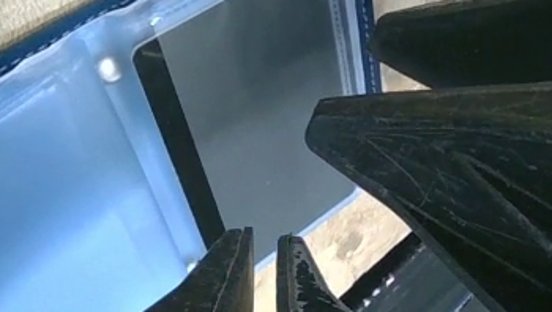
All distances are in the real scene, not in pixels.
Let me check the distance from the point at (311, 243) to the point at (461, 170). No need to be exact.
That's roughly 11 cm.
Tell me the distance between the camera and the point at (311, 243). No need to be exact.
It's 24 cm away.
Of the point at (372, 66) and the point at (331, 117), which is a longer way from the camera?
The point at (372, 66) lies farther out.
